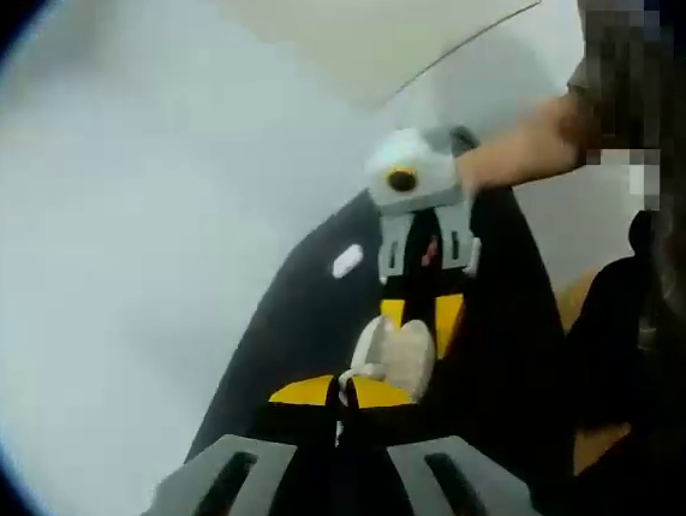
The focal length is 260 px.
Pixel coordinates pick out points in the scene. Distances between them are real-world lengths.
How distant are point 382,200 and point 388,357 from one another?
133 mm

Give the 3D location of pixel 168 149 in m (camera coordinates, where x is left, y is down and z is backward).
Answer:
(0.620, -0.387, -0.690)

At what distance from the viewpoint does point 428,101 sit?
0.50 m

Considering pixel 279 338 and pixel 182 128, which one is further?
pixel 182 128

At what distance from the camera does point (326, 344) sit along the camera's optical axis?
1.031 feet

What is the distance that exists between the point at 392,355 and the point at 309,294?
327 millimetres

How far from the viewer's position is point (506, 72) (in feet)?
1.24

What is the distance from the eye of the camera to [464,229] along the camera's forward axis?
19.2cm

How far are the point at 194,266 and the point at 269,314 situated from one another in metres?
0.28

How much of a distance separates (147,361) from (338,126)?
2.532ft

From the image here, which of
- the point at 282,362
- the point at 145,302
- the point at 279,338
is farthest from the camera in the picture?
the point at 145,302

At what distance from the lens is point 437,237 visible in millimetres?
235

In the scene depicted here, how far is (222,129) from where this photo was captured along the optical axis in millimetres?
662

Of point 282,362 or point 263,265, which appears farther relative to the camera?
point 263,265

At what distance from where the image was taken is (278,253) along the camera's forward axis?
88.9 cm

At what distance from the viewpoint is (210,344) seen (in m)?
0.60

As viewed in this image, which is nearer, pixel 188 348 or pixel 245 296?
pixel 188 348

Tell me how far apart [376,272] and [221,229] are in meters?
0.62

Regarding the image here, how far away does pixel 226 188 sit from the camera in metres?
0.82

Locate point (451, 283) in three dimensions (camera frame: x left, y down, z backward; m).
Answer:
(-0.082, 0.019, -0.180)

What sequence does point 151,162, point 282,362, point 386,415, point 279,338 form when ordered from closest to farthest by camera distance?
point 386,415, point 282,362, point 279,338, point 151,162

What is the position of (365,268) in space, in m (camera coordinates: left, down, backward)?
(-0.034, 0.016, -0.375)

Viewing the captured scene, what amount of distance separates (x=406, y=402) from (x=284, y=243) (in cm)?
88.3
